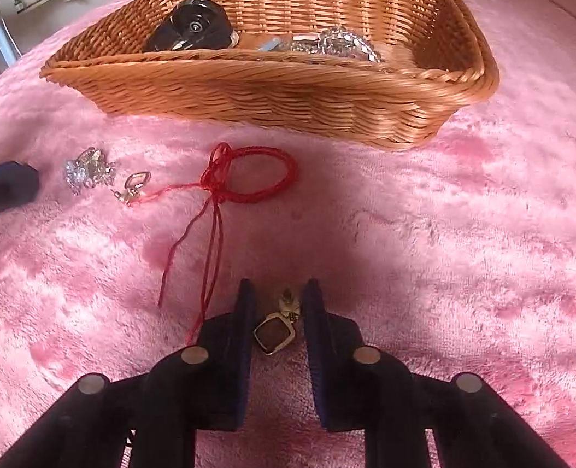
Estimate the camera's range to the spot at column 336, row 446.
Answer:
about 9.4 centimetres
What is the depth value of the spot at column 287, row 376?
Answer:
about 11.0 centimetres
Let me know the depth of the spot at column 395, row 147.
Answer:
about 17.3 centimetres
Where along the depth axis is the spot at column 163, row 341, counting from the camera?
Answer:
about 11.9 centimetres
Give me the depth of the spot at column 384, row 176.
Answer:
about 16.3 centimetres
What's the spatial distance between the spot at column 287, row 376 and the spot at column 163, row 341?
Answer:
about 4.9 centimetres
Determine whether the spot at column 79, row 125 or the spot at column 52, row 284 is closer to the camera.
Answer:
the spot at column 52, row 284
